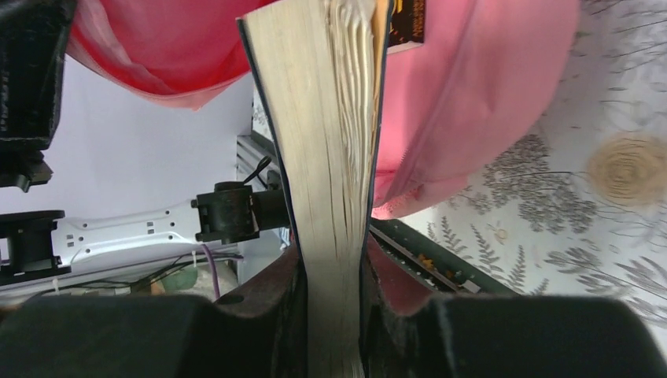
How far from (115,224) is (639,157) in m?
0.546

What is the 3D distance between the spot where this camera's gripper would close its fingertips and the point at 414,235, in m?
0.223

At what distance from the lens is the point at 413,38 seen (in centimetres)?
25.1

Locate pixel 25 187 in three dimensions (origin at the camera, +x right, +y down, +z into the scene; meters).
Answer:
(-0.175, -0.003, 0.189)

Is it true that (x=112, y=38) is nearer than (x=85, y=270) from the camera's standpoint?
Yes

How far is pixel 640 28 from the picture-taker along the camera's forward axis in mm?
184

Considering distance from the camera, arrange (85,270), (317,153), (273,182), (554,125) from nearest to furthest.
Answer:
(317,153)
(554,125)
(273,182)
(85,270)

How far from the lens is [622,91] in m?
0.192

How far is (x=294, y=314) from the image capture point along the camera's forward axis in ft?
0.296

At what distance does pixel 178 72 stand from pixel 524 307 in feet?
0.819

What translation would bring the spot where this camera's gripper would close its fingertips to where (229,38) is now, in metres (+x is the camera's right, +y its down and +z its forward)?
(-0.074, -0.126, 0.085)

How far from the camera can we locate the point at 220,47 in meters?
0.234

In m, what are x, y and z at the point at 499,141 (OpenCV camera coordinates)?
(0.106, -0.033, 0.219)

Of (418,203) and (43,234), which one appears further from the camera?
(43,234)

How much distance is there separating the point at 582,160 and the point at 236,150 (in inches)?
28.21

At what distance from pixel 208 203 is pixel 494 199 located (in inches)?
14.31

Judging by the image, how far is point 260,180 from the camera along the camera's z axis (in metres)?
0.682

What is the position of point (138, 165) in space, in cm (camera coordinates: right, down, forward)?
(-40.7, -5.6, 69.2)

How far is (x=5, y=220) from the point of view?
434 millimetres

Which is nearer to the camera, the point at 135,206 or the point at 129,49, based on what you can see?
the point at 129,49

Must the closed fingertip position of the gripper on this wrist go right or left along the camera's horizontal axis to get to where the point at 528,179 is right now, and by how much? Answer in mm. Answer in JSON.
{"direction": "right", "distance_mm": 138}

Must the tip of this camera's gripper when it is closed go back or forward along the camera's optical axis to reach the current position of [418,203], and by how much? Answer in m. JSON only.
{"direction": "forward", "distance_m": 0.128}

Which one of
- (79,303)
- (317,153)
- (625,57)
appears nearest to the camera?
(79,303)

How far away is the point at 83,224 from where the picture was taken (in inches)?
17.92

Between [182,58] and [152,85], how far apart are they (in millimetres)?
26

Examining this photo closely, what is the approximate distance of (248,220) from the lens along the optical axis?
19.10 inches
